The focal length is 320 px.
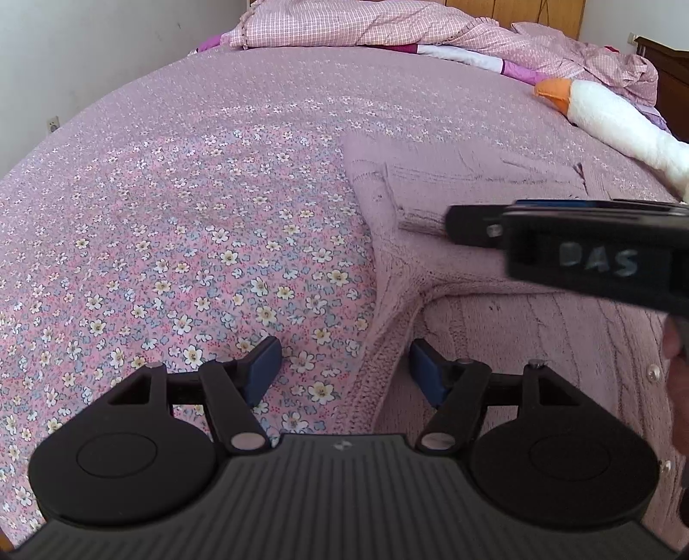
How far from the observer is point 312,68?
21.54 inches

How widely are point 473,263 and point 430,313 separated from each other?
4.2 centimetres

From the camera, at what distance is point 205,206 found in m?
0.236

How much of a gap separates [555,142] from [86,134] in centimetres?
74.7

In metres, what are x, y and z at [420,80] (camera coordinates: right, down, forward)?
(0.147, -0.375, 0.548)

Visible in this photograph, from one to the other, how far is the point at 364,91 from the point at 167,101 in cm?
32.4

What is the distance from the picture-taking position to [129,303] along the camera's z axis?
168mm

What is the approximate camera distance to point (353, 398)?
129 millimetres

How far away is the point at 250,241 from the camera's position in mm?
209

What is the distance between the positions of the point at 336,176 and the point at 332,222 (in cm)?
6.4

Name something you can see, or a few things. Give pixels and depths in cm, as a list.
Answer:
- orange beak (557, 92): 52.0 cm
- pink floral-print bedspread (193, 241): 20.6 cm

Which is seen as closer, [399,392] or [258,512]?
[258,512]

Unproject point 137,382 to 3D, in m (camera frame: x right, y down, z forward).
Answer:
(-0.063, 0.034, 0.079)

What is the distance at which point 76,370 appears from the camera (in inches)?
5.23

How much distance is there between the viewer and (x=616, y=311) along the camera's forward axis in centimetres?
18.1

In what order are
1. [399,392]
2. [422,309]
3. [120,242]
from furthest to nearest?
1. [120,242]
2. [422,309]
3. [399,392]

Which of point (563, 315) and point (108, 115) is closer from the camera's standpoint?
point (563, 315)

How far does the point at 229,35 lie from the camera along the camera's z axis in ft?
2.295
